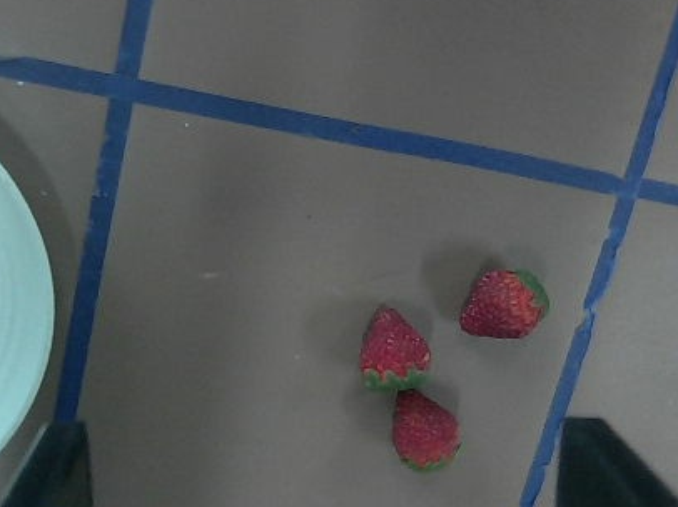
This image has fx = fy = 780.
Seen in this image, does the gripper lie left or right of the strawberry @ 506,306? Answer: Left.
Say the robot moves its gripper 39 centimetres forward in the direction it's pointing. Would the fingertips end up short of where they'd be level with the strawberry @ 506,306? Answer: No.
